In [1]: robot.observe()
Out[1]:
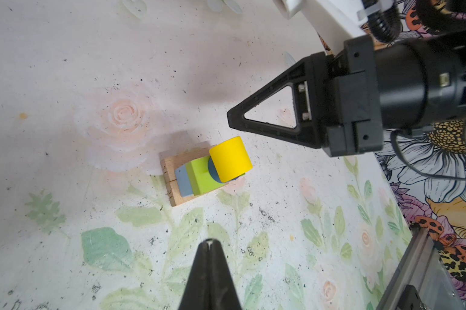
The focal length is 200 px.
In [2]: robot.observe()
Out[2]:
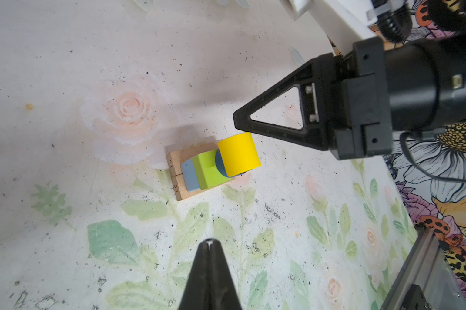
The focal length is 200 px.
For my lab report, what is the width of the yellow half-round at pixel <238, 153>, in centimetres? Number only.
3.1

